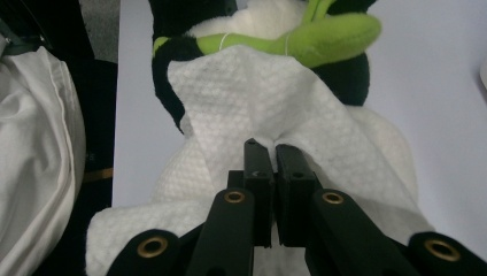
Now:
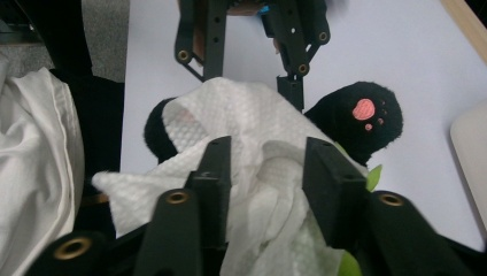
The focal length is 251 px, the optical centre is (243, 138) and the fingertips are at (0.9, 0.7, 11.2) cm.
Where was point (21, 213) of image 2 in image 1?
[18, 180]
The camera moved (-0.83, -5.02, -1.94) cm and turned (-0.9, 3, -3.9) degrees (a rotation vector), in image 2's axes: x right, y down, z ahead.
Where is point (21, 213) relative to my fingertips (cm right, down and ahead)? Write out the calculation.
Match in image 1: (18, 180)
Lens distortion: small
With the camera's turn undone = (18, 180) rotated by (0.9, -3, 3.9) degrees = (-9, 161)
Disparity in y = 161 - 213 = -52 px
Pixels from centre = 161 - 138 = 23 px
Depth = (focal length * move down - pixels from centre * move ahead) / disparity = (251 * (-5.02) - 23 * (-1.94)) / (-52) = (-1260.02 - (-44.62)) / (-52) = -1215.4 / (-52) = 23.4 cm
Right of the camera ≈ -21.0 cm
Down from the camera ≈ 7.1 cm
Offset = (right, down, depth) - fingertips = (-21.0, 7.1, 23.4) - (0.9, 0.7, 11.2) = (-21.9, 6.4, 12.2) cm
Is that point where the fingertips would close? no
